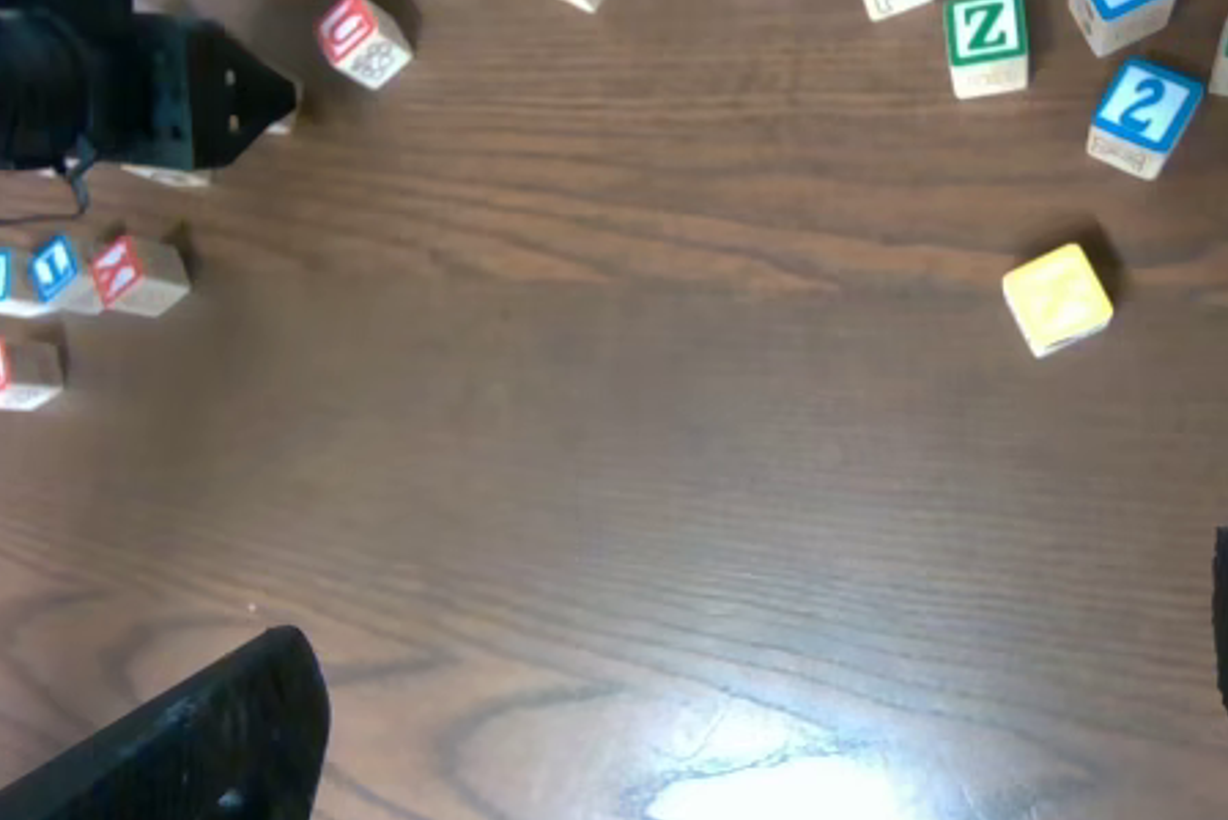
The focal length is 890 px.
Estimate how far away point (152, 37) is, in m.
0.373
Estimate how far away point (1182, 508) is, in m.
0.330
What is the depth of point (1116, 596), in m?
0.332
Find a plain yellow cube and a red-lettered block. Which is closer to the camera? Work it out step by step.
Plain yellow cube: pixel (1059, 300), depth ≈ 32.5 cm
Red-lettered block: pixel (138, 270), depth ≈ 46.1 cm
Comparison: 32.5 < 46.1
Closer: plain yellow cube
